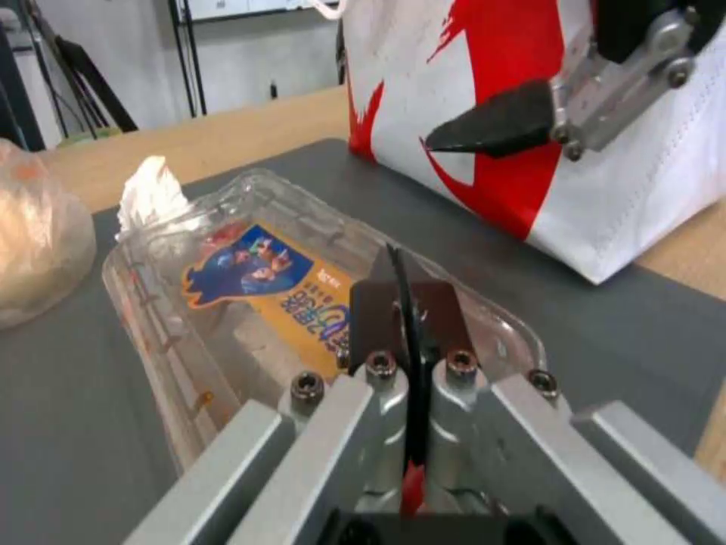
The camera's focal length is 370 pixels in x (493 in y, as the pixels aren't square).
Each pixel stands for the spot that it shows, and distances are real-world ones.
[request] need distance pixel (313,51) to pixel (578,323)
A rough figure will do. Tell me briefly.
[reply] Straight line: 3.64 m.
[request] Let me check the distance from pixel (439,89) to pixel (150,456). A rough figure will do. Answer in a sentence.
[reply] That's roughly 0.22 m.
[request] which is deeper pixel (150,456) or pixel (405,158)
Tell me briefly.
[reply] Pixel (405,158), by depth.
